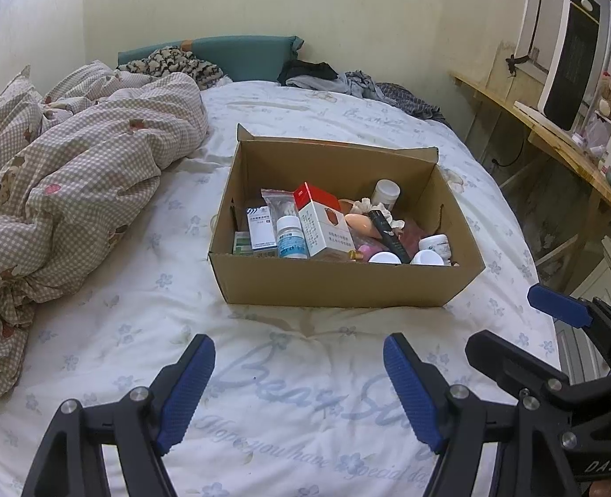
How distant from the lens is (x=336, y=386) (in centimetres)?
23.6

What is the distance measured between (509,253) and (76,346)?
0.662 metres

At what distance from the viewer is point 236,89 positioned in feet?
2.717

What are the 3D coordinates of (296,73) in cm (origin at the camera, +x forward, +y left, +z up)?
(85.0, 3.0, 64.5)

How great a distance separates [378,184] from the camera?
14.28 inches

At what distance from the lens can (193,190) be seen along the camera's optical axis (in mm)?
409

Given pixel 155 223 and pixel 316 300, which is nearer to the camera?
pixel 316 300

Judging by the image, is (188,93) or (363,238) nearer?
(363,238)

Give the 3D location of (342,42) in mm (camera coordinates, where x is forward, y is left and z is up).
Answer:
(826, -148, 806)

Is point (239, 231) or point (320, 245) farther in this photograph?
point (239, 231)

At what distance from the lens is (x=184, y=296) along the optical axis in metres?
0.286

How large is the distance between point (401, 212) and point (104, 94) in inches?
30.64

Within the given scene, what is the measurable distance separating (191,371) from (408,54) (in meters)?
1.174

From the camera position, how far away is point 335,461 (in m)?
0.181

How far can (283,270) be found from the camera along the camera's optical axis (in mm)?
237

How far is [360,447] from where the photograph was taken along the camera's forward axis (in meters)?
0.193

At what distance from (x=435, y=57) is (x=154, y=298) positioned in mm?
1184

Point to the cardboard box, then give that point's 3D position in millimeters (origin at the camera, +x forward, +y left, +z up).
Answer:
[342,282], at (255, -35, -33)

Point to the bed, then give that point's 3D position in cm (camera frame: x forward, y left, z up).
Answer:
(253, 416), at (20.6, 4.6, -15.0)
